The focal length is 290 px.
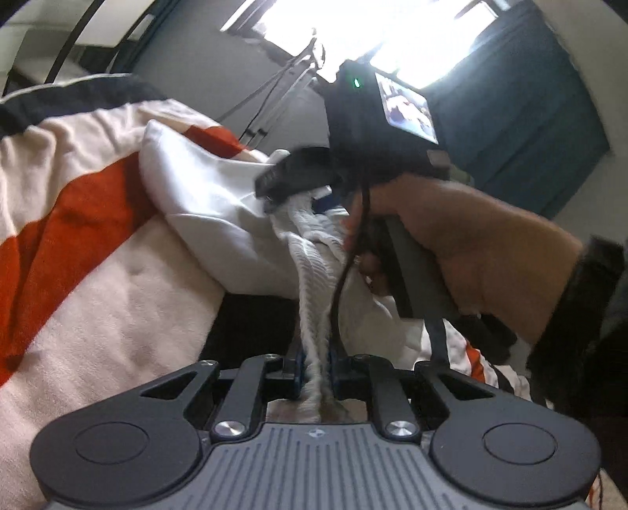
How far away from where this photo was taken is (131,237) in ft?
0.781

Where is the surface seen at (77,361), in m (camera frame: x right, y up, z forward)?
(-0.159, -0.058, 0.137)

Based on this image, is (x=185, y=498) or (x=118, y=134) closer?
(x=185, y=498)

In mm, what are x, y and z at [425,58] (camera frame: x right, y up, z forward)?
(642, 1303, 1323)

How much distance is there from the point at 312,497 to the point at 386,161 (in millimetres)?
159

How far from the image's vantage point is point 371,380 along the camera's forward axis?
0.284 ft

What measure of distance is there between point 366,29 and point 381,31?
8.9cm

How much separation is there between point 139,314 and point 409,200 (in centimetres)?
21.0

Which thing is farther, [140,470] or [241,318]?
[241,318]

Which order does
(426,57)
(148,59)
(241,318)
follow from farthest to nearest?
(426,57) → (148,59) → (241,318)

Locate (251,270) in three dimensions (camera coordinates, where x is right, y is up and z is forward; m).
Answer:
(-0.065, 0.003, 0.280)

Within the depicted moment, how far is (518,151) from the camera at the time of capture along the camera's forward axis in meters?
1.464

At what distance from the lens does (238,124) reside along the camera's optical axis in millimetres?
1328

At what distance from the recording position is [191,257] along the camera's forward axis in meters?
0.285

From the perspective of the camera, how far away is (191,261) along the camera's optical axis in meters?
0.282

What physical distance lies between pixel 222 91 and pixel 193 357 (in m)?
1.592

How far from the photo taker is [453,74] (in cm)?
119.7

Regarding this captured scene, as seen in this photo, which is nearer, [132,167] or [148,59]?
[132,167]

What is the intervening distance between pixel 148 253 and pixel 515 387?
1.040 m

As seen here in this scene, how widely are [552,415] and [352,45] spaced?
1882mm

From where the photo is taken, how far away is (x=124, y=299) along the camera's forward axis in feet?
0.643

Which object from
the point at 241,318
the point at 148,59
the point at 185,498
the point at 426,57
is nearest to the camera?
the point at 185,498

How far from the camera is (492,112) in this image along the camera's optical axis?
4.368 ft
